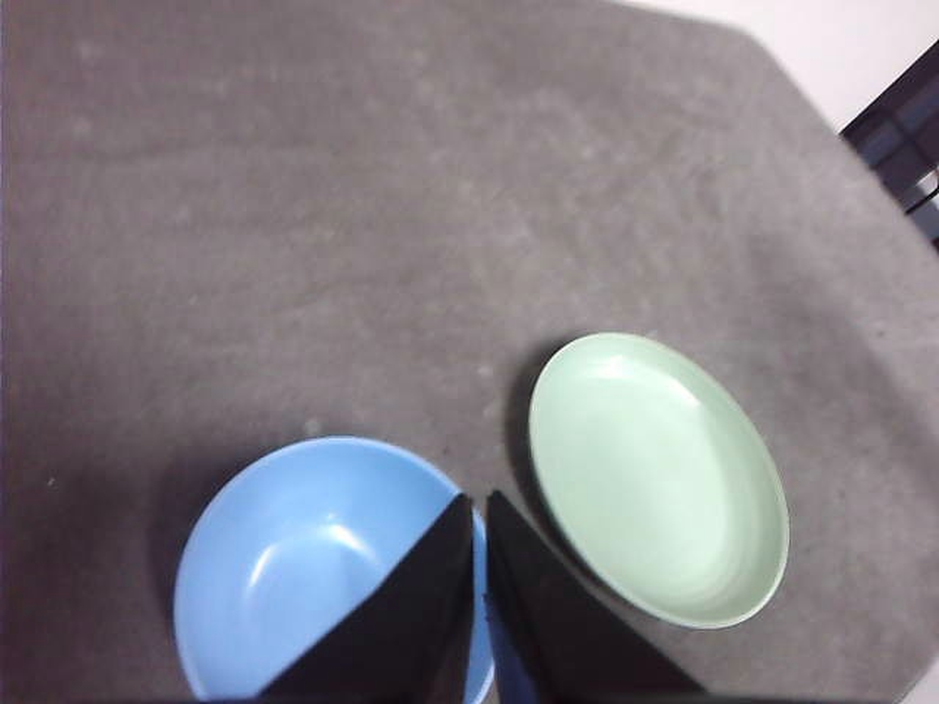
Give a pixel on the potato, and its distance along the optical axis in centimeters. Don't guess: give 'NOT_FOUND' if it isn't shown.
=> NOT_FOUND
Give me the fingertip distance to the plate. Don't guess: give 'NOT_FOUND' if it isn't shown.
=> 35.5 cm.
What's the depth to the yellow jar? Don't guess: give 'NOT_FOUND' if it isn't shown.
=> NOT_FOUND
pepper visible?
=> No.
